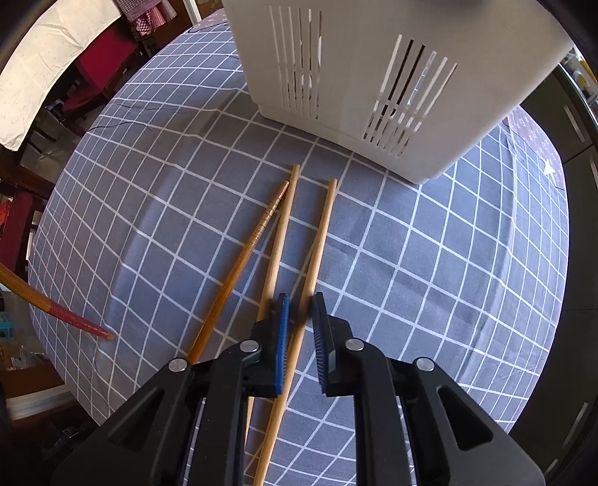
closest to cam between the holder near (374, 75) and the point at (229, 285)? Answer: The holder near (374, 75) is closer to the camera.
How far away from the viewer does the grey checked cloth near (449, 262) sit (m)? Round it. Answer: 0.13 metres from the camera.
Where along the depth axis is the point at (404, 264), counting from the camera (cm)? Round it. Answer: Somewhere near 13 centimetres.
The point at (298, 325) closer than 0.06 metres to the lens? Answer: Nope
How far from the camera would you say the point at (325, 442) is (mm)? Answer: Looks like 112 millimetres.
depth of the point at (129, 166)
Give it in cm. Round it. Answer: It's about 15 centimetres away.
